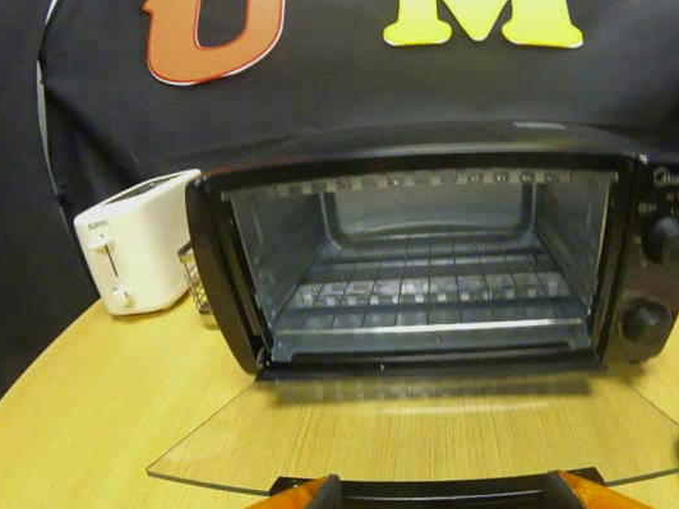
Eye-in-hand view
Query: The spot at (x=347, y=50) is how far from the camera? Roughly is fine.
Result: 58 centimetres
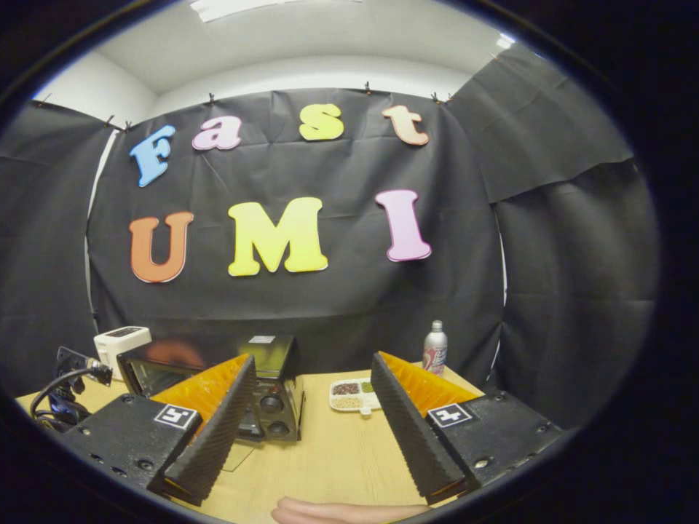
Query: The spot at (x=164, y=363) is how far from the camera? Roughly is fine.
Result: 27 centimetres
